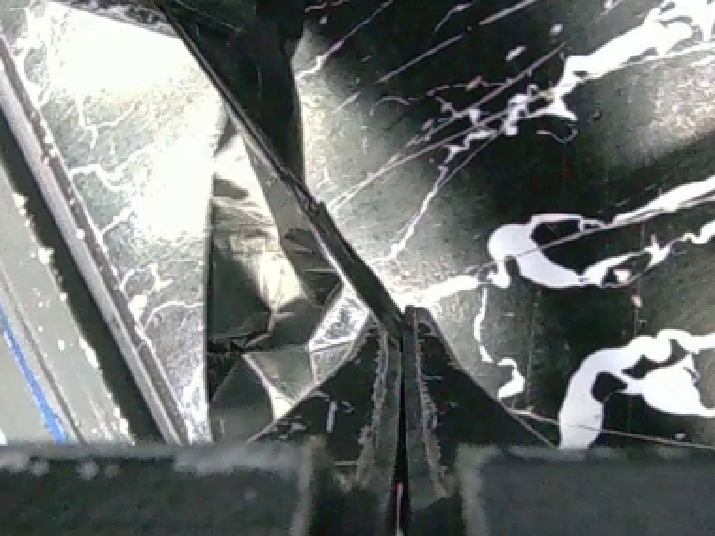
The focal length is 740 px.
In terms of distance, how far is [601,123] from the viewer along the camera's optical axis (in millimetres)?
168

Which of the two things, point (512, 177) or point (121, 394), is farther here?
point (121, 394)

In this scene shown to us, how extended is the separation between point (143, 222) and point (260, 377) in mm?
121

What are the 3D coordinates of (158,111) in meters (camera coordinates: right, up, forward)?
(-0.071, 0.056, 0.268)

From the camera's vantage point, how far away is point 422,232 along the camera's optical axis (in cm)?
21.0

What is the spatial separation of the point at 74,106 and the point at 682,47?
236mm

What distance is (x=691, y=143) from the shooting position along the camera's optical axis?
15.6cm

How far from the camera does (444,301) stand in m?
0.211

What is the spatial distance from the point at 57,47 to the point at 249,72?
20.5cm

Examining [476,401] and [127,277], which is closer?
[476,401]

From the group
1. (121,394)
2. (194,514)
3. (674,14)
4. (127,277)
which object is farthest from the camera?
(121,394)

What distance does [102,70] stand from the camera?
28.2 cm

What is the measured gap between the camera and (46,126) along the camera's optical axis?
1.043 ft

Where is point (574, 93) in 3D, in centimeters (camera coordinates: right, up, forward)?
(5.1, 4.1, 16.9)

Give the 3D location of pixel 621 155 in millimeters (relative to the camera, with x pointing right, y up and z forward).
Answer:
(62, 26, 167)

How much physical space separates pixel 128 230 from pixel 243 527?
28.1 centimetres

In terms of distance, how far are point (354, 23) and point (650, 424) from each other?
13.3 cm

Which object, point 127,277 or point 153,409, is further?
point 153,409

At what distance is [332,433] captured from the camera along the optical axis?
3.41 inches

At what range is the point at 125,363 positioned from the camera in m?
0.349

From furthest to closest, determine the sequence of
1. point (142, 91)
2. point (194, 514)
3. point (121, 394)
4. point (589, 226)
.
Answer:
point (121, 394) → point (142, 91) → point (589, 226) → point (194, 514)

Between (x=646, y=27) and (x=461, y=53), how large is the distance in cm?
4.8

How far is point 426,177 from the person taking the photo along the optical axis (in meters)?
0.203
